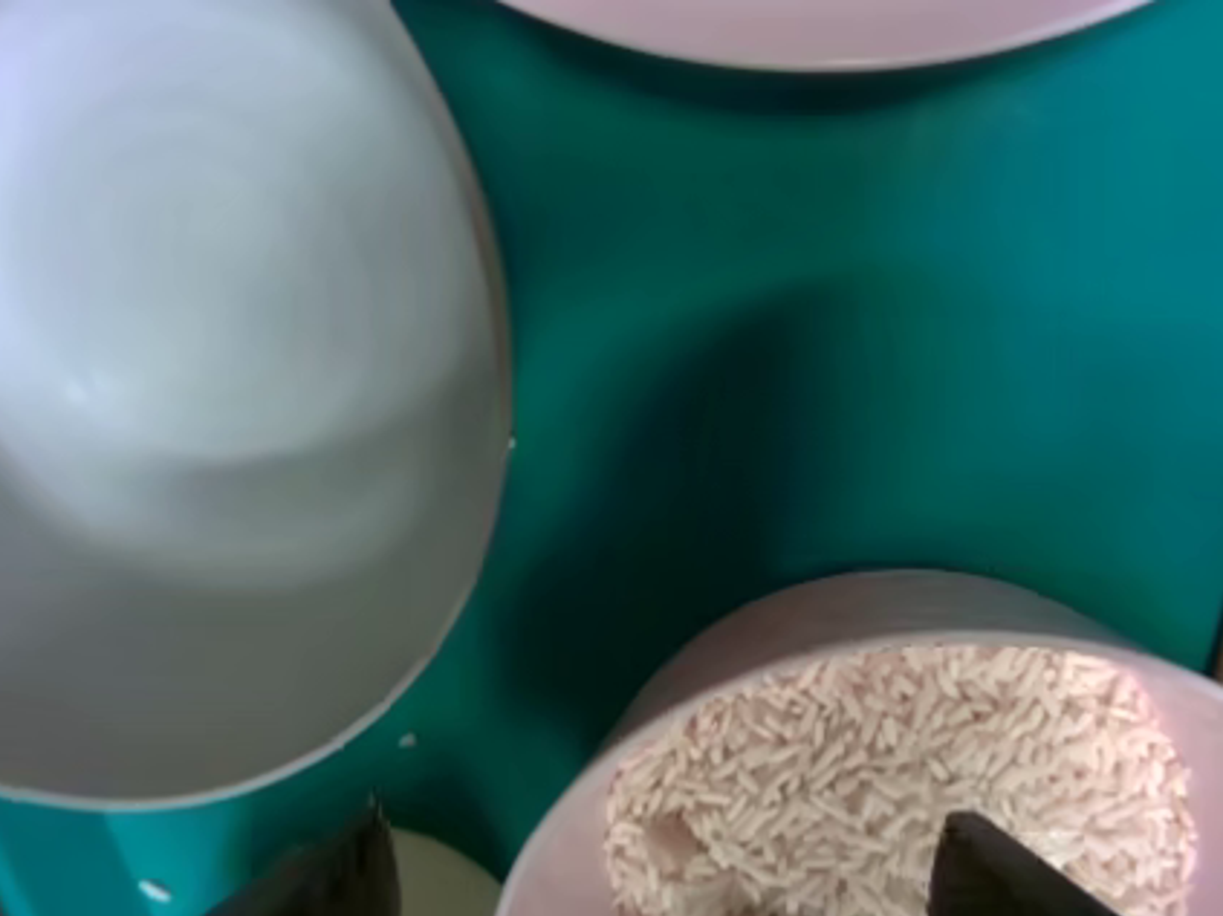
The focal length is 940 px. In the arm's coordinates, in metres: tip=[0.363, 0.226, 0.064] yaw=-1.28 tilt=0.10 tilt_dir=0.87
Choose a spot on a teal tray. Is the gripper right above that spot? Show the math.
Teal tray: at (915, 299)
Going straight down, the gripper lands at: (674, 688)
Error right in the picture ≈ 0.033 m
Error up in the picture ≈ 0.048 m
Picture right, in the arm's axes = (cos(yaw), sin(yaw)) = (cos(-1.28), sin(-1.28)) = (0.287, -0.958)
Picture up, in the arm's axes = (-sin(yaw), cos(yaw)) = (0.958, 0.287)
Move = error right × picture right + error up × picture up = 0.033 × (0.287, -0.958) + 0.048 × (0.958, 0.287) = (0.055, -0.018) m
Goal = tip + move = (0.363, 0.226) + (0.055, -0.018) = (0.418, 0.208) m
Distance to move = √(0.055² + (-0.018)²) = 0.058 m
Lined up (within 0.02 m)? 0.058 ≥ 0.02, so no
